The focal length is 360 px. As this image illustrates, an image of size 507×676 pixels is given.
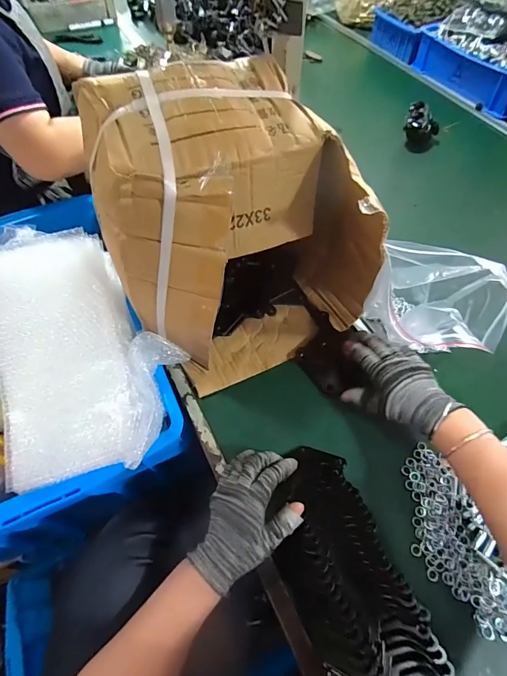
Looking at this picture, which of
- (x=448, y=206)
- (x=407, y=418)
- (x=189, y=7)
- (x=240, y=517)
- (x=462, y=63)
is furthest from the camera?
(x=189, y=7)

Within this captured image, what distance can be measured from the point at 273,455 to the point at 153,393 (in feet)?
0.547

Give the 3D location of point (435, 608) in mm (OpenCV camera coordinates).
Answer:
(198, 295, 396)

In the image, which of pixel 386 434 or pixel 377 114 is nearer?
pixel 386 434

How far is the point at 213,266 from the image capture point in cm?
40.4

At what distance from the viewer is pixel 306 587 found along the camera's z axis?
387mm

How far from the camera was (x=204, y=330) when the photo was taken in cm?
45.3

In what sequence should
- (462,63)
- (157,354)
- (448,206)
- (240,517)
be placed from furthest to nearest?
(462,63)
(448,206)
(157,354)
(240,517)

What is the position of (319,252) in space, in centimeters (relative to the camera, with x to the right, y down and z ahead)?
(11.2, -14.5, 61.9)

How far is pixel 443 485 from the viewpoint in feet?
1.488

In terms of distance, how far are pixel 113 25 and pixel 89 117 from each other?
1326 millimetres

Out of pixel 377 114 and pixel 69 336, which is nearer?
pixel 69 336

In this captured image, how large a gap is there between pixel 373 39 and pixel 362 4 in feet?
0.532

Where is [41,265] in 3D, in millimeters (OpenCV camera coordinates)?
(-276, -95, 473)

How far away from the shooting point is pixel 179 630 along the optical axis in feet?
1.176

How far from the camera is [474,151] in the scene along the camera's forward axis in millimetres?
852

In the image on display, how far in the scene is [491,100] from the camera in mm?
909

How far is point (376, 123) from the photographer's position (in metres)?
0.936

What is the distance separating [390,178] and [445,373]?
1.562 feet

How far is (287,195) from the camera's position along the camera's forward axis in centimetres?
41.8

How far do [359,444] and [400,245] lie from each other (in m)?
0.260

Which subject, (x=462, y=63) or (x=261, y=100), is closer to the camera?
(x=261, y=100)

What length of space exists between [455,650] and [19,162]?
3.077 ft
